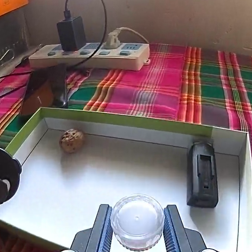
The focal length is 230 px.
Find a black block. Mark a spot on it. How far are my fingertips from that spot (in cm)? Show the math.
Where the fingertips would meet: pixel (137, 217), depth ≈ 12.9 cm
Black block: pixel (202, 180), depth ≈ 19.4 cm
Ahead = object depth - fingertip depth = 19.4 - 12.9 = 6.5 cm
Right of the fingertips ≈ 5.7 cm
Down from the fingertips ≈ -1.4 cm
Distance = √(ahead² + right² + down²) = √(6.5² + 5.7² + (-1.4)²) = 8.8 cm
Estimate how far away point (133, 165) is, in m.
0.23
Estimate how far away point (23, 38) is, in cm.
52.0
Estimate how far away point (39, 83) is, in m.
0.36
